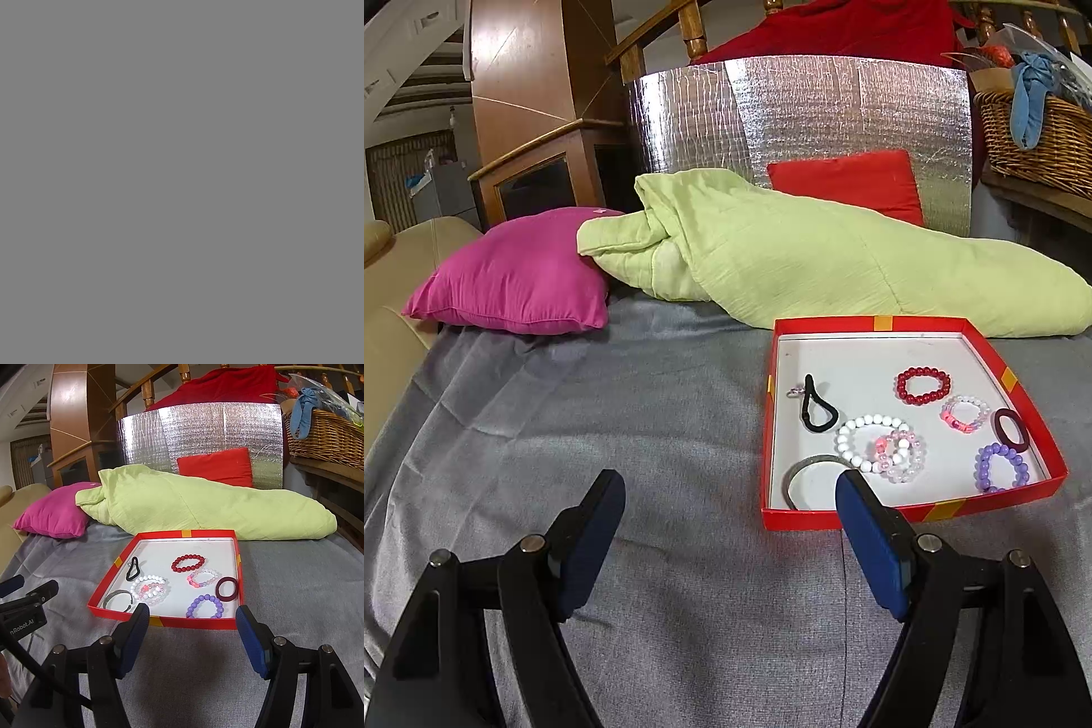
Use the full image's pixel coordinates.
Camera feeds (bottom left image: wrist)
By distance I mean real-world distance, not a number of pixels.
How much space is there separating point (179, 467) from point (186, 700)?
104.0 centimetres

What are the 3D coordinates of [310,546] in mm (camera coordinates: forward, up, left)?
(372, 6, -346)

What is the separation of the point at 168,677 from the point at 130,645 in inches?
5.86

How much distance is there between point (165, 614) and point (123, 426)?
1157 millimetres

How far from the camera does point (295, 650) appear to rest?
58 millimetres

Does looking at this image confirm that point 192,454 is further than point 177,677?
Yes

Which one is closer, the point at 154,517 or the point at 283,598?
the point at 283,598

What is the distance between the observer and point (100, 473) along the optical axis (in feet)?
1.812

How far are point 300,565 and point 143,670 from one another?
1.210ft

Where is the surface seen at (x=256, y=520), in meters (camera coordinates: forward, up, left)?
(0.412, 0.070, -0.190)

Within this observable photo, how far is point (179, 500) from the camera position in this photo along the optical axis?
1.527 feet

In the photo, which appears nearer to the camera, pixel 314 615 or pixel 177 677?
pixel 177 677

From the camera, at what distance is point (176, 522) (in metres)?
0.483

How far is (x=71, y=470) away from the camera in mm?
894

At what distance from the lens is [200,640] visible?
0.214 meters

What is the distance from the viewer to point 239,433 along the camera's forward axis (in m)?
0.788

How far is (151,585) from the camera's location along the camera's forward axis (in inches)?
12.64
